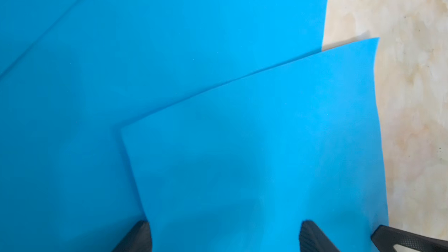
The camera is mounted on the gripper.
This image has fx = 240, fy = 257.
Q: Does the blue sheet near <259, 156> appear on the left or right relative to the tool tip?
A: Right, judging by the image.
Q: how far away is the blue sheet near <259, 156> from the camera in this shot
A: About 12.9 cm.
